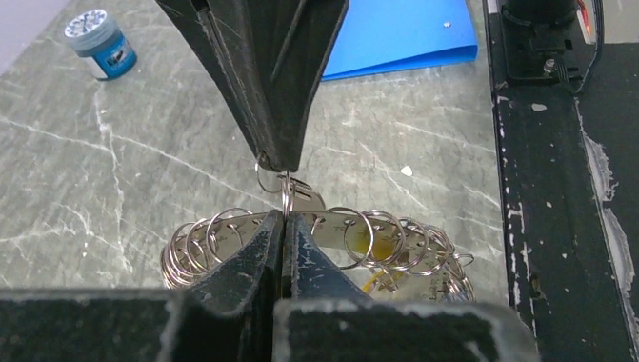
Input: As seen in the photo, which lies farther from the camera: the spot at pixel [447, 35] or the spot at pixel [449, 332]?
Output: The spot at pixel [447, 35].
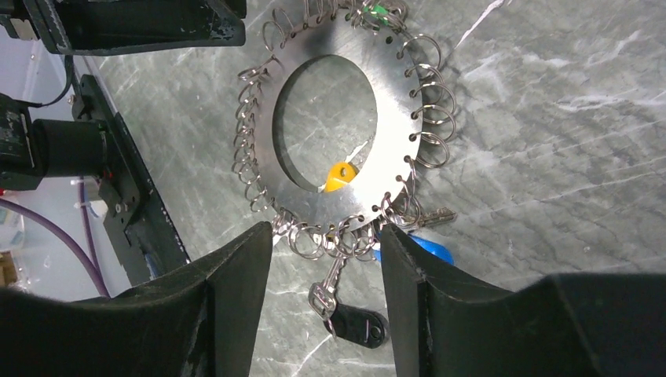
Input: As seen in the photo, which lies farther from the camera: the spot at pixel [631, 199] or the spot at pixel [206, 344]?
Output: The spot at pixel [631, 199].
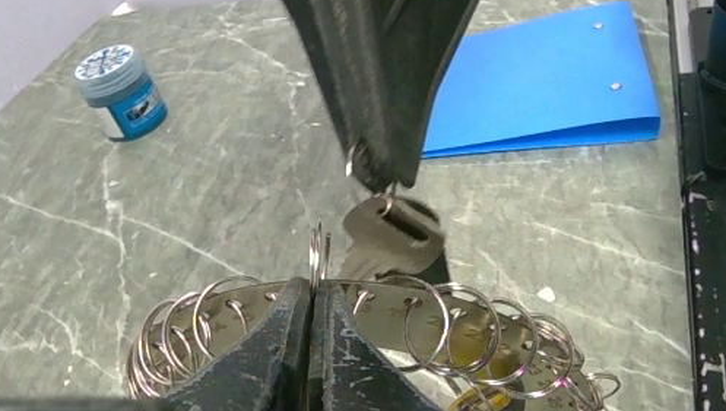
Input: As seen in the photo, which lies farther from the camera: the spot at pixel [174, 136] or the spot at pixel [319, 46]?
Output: The spot at pixel [174, 136].
